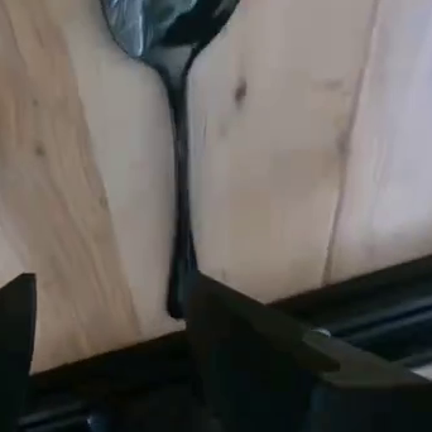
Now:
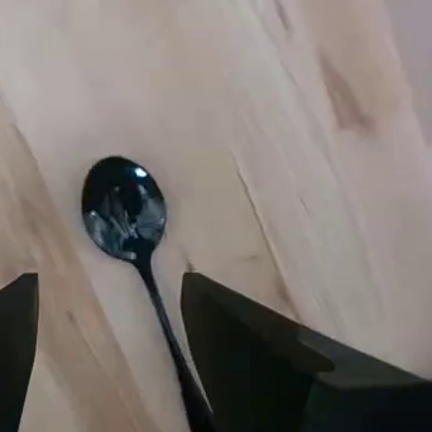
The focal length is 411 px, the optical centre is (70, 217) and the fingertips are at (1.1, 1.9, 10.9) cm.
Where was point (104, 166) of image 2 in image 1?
out of view
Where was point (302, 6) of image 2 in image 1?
out of view
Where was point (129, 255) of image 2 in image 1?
[157, 60]
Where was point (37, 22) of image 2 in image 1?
out of view
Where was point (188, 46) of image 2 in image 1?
out of view
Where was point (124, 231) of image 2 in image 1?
[160, 19]
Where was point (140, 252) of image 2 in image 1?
[177, 58]
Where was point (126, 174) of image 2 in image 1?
out of view
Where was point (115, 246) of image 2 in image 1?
[139, 42]
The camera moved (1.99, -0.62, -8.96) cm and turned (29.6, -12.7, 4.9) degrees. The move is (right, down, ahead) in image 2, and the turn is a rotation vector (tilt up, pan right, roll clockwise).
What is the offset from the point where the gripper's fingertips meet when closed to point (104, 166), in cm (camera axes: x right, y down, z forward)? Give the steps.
Same point in image 1: out of view, so can't triangulate
Depth ≈ 19.2 cm
Right of the camera = (x - centre x) × depth / focal length = (104 - 70) × 19.2 / 411 = 1.6 cm
Down from the camera = (y - centre y) × depth / focal length = (166 - 217) × 19.2 / 411 = -2.4 cm
Offset = (right, down, depth) - fingertips = (1.6, -2.4, 19.2) - (1.1, 1.9, 10.9) = (0.5, -4.3, 8.3) cm
Between the fingers? no
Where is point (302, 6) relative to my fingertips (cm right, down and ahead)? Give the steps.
Same point in image 1: out of view, so can't triangulate
Depth ≈ 19.0 cm
Right of the camera ≈ 10.9 cm
Down from the camera ≈ -9.9 cm
Offset = (right, down, depth) - fingertips = (10.9, -9.9, 19.0) - (1.1, 1.9, 10.9) = (9.8, -11.8, 8.1) cm
Between the fingers? no
